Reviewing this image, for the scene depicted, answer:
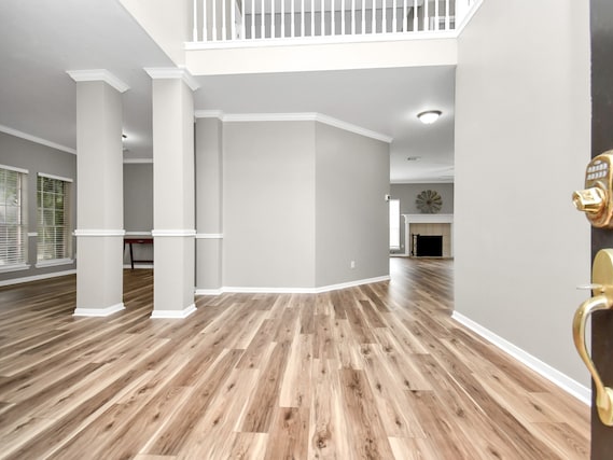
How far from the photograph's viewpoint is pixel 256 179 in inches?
180

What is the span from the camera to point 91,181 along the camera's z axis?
3.26m

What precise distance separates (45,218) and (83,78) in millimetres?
4137

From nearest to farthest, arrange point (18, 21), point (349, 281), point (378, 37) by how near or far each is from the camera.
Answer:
point (18, 21) < point (378, 37) < point (349, 281)

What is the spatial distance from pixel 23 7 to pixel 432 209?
10.7m

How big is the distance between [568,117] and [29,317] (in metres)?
4.66

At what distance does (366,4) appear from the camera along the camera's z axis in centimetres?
573

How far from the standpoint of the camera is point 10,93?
3.80 metres

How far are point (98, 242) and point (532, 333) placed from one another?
12.2 feet

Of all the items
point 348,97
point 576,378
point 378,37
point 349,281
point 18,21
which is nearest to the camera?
point 576,378

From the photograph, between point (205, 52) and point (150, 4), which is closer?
point (150, 4)

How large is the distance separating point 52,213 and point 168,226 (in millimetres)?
4693

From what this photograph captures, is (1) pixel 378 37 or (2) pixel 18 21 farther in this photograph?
(1) pixel 378 37

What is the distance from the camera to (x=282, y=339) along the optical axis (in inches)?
102

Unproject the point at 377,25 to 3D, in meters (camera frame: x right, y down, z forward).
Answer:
(1.23, -3.57, 5.80)

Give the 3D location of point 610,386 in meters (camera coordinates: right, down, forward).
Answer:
(0.43, 0.22, 0.49)

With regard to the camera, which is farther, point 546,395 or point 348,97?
point 348,97

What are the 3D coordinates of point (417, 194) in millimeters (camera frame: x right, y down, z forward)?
(3702, -1195, 11205)

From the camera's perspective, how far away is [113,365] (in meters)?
2.06

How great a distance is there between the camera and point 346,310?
360cm

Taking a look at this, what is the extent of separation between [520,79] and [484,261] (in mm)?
1310

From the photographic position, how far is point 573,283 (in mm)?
1759

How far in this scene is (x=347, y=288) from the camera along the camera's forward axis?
16.3ft
